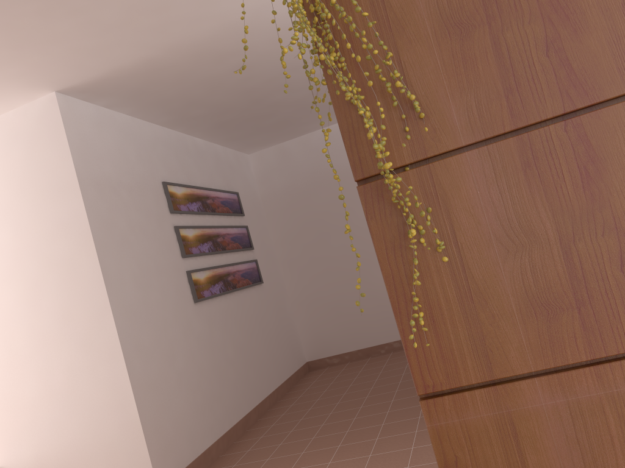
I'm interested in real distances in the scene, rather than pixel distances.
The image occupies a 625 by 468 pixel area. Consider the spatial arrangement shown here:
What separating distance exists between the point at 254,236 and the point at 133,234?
2092mm

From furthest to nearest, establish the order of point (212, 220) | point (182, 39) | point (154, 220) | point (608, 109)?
point (212, 220), point (154, 220), point (182, 39), point (608, 109)

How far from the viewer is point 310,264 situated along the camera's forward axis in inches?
233

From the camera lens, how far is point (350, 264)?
5800 millimetres

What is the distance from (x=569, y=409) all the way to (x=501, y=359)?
0.43 feet

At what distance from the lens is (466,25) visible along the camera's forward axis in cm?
93

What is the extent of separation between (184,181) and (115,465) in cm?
220

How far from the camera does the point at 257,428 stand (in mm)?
4187

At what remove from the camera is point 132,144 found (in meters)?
3.84

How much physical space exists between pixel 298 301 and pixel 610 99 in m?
5.23

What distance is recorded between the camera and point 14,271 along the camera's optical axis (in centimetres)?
331

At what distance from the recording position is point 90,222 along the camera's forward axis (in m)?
3.17

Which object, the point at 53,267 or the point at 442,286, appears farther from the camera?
the point at 53,267

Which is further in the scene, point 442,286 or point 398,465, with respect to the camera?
point 398,465

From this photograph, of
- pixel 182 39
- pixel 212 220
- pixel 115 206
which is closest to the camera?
pixel 182 39

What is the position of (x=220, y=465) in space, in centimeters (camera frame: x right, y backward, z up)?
(-60, -352, -151)

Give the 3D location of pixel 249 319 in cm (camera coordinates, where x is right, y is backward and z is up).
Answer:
(-57, -486, -76)

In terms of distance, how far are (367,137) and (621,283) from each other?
48 cm

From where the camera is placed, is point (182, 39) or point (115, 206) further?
point (115, 206)

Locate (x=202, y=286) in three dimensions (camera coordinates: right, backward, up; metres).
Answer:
(-0.86, -4.20, -0.41)

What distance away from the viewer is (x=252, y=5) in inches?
113

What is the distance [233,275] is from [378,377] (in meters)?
1.55

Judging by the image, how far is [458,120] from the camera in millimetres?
934
